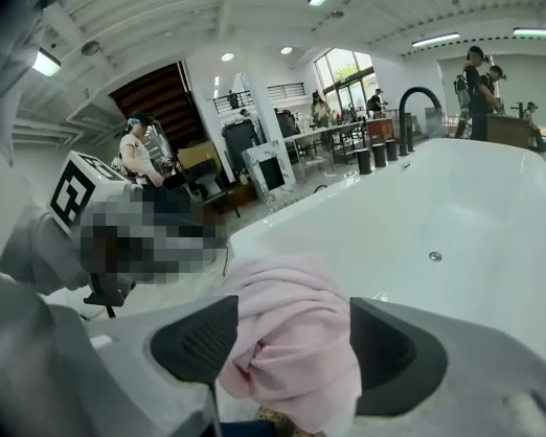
I need to know: is the spot at [199, 140] over 180 cm from the camera? Yes or no?
yes
How far is the black tap located at [404, 122] to the spot at [233, 138]? Answer in a sentence.
From the black tap located at [404, 122] to the spot at [233, 138] it is 257 cm.
Depth to the black tap located at [404, 122], please. Answer in a sentence.
The picture puts the black tap located at [404, 122] at a depth of 48 cm.
How far is the spot at [180, 93] from me, looking through this camera? Answer in a sentence.
The spot at [180, 93] appears at a camera distance of 239 cm.
550 cm — is the spot at [339, 170] closer than that to the camera? Yes or no?
yes
Could you work out the distance between the spot at [180, 93] and the spot at [163, 139]? Answer in a sentence.
The distance separating the spot at [180, 93] and the spot at [163, 139] is roughly 105 cm.
Checking: how far is the spot at [233, 138] from my camera right now? Answer in a sentence.
The estimated depth of the spot at [233, 138] from the camera is 253 cm.
